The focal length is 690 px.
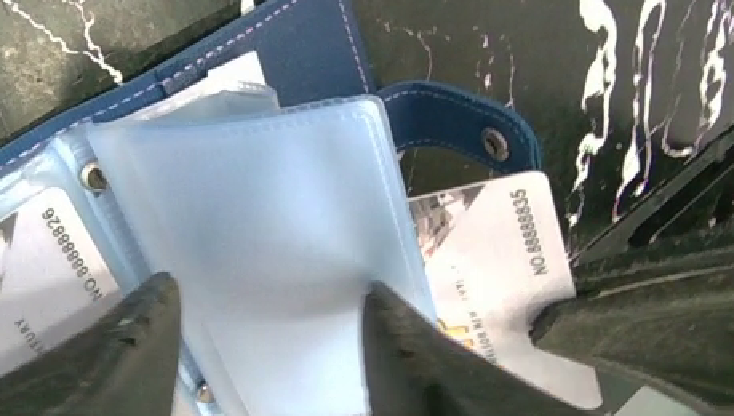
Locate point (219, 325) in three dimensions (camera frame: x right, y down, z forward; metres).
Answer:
(-0.032, 0.025, 0.147)

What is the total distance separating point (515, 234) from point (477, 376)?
51 mm

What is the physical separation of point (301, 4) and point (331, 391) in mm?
93

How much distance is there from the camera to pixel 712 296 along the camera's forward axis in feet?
0.461

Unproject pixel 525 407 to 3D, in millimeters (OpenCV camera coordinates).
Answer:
(18, 22, 81)

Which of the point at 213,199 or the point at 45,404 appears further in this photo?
the point at 213,199

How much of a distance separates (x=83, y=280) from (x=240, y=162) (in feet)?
0.150

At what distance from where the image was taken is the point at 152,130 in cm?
12.6

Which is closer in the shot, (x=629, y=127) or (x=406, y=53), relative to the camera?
(x=406, y=53)

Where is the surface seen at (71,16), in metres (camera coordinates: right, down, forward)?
(-0.060, -0.039, 0.134)

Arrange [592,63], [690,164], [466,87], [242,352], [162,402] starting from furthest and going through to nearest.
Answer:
[690,164]
[592,63]
[466,87]
[242,352]
[162,402]

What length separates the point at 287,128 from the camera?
0.407ft

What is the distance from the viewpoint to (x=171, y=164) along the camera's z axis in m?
0.128

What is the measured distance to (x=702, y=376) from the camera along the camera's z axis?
159mm

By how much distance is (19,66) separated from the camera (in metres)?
0.130

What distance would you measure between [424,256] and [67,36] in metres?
0.086

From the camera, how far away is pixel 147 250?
0.141 metres

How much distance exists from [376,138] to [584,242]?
0.722ft

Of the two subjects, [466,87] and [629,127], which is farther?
[629,127]

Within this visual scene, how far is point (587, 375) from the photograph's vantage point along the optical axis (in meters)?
0.173

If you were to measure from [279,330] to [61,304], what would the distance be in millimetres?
46

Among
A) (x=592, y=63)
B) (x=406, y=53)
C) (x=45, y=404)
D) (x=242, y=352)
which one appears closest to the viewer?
(x=45, y=404)

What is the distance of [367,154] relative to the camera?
0.127 meters
